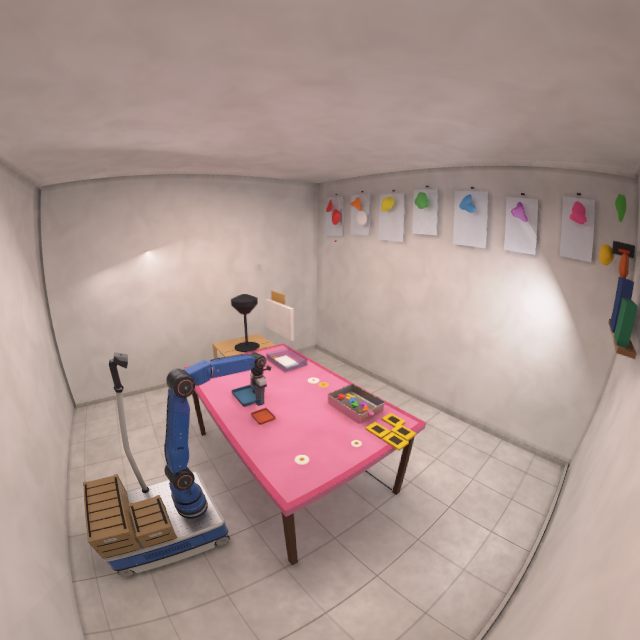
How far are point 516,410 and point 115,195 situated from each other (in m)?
4.695

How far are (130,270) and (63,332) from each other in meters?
1.092

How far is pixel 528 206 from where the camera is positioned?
1896 millimetres

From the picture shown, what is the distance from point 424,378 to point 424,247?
1469 millimetres

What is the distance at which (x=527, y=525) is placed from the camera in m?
1.394

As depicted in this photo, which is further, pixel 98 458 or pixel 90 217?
pixel 90 217

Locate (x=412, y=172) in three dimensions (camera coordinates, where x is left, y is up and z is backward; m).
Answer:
(-1.003, 1.600, -2.785)

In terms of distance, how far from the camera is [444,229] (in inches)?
104.53

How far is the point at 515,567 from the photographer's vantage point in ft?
3.606

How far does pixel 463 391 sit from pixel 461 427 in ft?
1.265

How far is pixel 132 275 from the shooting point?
2801 millimetres

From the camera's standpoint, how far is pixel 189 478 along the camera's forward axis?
52.39 inches

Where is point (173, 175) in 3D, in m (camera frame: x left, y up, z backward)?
(1.682, 1.659, -2.781)

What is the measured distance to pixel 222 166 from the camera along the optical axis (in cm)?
272.2

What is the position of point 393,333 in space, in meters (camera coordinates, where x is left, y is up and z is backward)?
(-0.886, -0.163, -3.443)

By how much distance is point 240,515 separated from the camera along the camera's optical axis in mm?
1707

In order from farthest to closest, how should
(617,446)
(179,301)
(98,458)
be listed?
(179,301)
(98,458)
(617,446)

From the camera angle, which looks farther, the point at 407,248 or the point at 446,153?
the point at 407,248

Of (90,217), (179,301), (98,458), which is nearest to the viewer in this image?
(98,458)

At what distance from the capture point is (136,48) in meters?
0.570

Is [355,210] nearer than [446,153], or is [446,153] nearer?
[446,153]

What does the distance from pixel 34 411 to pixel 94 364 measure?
134.7 centimetres

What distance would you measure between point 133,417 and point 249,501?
5.759 feet
